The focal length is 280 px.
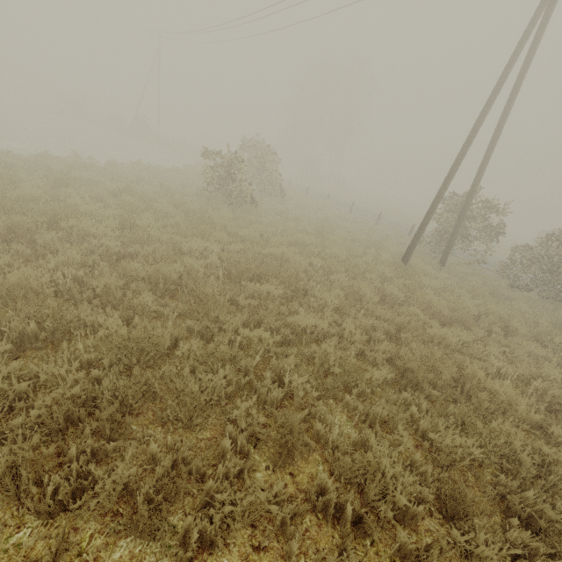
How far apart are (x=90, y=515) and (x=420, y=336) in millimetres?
5862

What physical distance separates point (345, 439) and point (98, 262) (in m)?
5.50

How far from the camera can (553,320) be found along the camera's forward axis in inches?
379

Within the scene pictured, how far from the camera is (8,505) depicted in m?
2.29

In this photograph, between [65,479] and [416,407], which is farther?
[416,407]

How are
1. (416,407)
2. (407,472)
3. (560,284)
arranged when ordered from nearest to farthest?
(407,472), (416,407), (560,284)

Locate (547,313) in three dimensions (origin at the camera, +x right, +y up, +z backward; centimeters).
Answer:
(1014, -125, -1069)

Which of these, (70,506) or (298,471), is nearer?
(70,506)

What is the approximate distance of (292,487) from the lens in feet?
9.75

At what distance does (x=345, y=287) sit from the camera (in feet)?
23.4

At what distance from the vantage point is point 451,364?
4.96 meters

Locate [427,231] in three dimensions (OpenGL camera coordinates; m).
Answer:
(12.25, 4.16, -23.55)

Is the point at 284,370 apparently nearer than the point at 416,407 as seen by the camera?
Yes

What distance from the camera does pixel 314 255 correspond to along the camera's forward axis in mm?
9242

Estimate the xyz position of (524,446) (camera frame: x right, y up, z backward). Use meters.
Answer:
(3.40, -2.31, -3.92)

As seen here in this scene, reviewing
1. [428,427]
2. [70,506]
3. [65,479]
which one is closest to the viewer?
[70,506]

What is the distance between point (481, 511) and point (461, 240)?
14.3m

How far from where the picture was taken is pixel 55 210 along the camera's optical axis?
6.49 metres

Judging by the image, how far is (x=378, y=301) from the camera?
795 centimetres

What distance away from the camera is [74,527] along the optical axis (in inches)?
89.4

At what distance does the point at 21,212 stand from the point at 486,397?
1062 cm

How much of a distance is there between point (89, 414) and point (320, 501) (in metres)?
2.67
